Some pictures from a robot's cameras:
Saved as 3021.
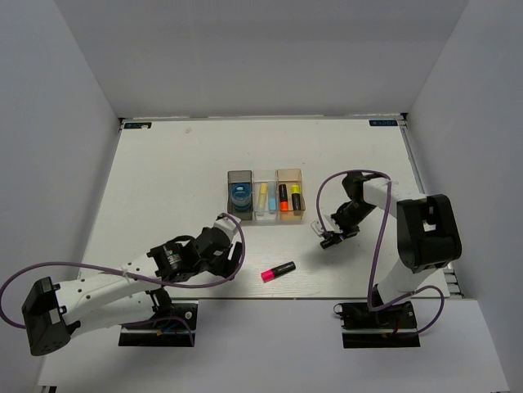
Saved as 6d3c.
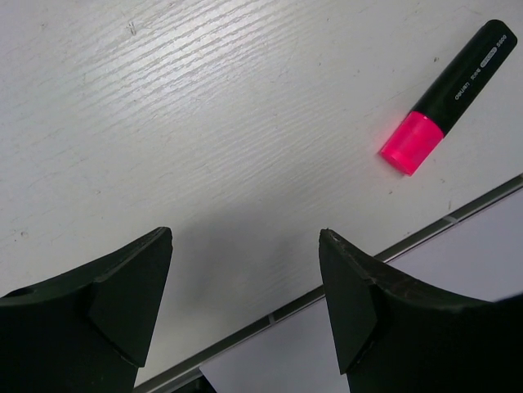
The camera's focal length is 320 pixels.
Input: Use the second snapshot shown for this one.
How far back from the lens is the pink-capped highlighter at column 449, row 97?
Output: 194 millimeters
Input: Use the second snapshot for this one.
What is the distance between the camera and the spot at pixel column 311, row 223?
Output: 218 millimeters
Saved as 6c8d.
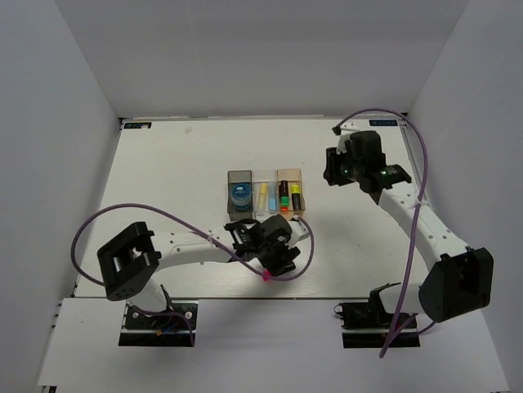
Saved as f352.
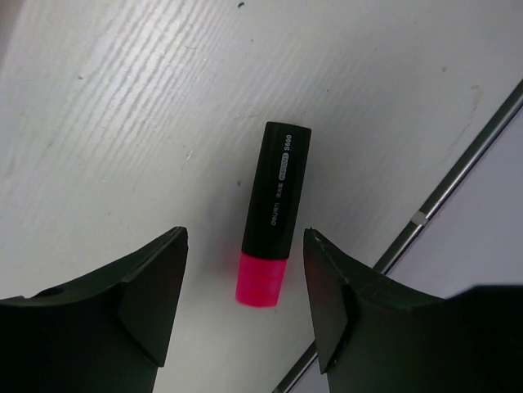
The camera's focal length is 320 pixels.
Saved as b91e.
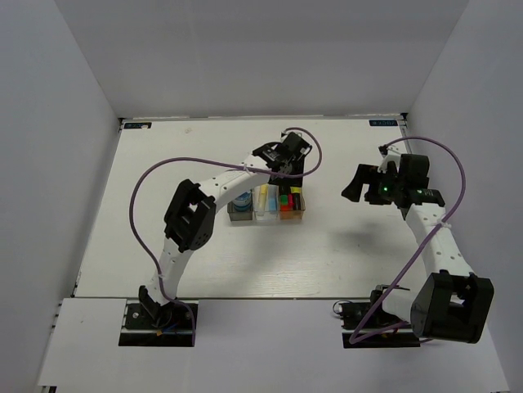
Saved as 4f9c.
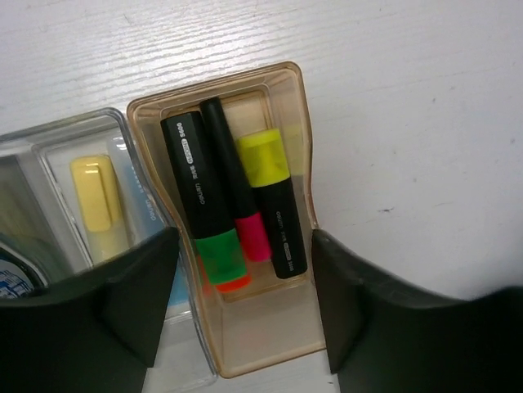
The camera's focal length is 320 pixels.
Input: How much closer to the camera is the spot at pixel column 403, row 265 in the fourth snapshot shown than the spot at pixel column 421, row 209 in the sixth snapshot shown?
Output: 46 millimeters
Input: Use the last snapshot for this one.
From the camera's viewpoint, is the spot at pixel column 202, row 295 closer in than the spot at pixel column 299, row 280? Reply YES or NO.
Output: YES
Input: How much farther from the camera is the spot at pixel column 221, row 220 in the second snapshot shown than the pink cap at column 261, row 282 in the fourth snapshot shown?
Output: 32 millimeters
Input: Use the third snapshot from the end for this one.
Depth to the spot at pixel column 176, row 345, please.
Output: 209 millimeters
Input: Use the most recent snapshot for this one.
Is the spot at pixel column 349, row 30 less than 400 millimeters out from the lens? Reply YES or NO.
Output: YES
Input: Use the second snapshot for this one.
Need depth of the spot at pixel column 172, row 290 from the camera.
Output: 219 millimeters
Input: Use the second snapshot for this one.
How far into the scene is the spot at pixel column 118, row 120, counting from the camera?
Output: 192 millimeters
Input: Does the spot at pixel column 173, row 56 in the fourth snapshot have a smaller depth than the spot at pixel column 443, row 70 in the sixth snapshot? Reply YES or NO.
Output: YES
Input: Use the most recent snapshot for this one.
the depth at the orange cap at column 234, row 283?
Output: 212 millimeters
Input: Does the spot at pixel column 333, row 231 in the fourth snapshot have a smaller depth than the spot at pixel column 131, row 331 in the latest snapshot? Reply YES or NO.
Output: NO
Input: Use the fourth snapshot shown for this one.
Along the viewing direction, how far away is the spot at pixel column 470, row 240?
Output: 198 millimeters
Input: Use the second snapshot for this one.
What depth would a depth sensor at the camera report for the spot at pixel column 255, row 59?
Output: 193 millimeters
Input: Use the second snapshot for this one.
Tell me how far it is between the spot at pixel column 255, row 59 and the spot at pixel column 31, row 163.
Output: 150 millimeters
